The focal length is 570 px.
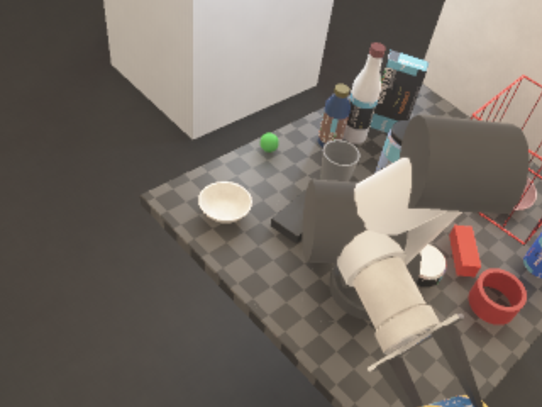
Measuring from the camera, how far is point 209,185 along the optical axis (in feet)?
3.63

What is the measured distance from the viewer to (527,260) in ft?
3.53

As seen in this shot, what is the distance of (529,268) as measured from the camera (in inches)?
42.30

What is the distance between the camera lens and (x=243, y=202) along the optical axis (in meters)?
1.11

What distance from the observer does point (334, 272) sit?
99.3 centimetres

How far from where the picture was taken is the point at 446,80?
1.56 m

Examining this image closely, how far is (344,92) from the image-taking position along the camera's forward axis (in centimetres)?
116.4

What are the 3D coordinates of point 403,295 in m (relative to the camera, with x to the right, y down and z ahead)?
(0.154, 0.106, 0.639)

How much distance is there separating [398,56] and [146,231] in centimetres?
112.9

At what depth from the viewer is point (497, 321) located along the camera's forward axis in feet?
3.22

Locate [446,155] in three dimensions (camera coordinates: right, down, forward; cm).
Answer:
(18.5, -5.1, 58.3)

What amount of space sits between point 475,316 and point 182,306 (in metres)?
1.05

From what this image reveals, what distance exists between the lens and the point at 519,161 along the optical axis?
0.59 metres

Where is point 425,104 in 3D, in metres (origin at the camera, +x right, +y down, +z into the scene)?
(0.396, -0.252, 1.421)
